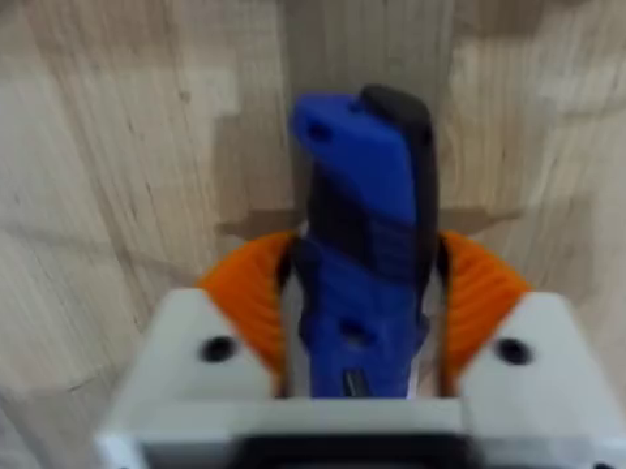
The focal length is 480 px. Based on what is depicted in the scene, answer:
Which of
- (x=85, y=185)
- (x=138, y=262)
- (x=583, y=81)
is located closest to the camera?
(x=583, y=81)

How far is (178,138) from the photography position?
186 millimetres

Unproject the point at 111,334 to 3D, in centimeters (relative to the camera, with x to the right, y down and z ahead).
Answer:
(-9.7, 4.8, 24.2)

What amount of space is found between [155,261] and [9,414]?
140mm

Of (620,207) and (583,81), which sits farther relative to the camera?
(620,207)

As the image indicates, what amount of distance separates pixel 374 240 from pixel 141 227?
101 millimetres

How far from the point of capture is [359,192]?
6.62 inches

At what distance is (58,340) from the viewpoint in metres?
0.24

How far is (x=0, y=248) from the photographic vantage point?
0.705 ft

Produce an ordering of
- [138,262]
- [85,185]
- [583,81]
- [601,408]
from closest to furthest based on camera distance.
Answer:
1. [601,408]
2. [583,81]
3. [85,185]
4. [138,262]

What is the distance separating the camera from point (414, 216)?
170 mm

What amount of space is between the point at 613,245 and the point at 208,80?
0.19 meters

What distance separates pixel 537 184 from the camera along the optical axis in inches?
7.63

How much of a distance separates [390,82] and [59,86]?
0.12m

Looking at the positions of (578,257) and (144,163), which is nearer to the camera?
(144,163)

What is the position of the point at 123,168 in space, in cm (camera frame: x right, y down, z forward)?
(-7.4, -2.6, 19.4)

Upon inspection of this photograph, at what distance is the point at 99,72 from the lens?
0.568 feet

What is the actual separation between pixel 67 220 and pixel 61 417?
0.13 metres

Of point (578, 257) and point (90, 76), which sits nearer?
point (90, 76)

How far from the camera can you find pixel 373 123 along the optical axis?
16.4 cm

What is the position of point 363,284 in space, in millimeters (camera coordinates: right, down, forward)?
(19, 19, 180)

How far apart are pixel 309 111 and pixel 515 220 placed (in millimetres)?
105

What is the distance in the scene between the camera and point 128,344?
0.807 ft
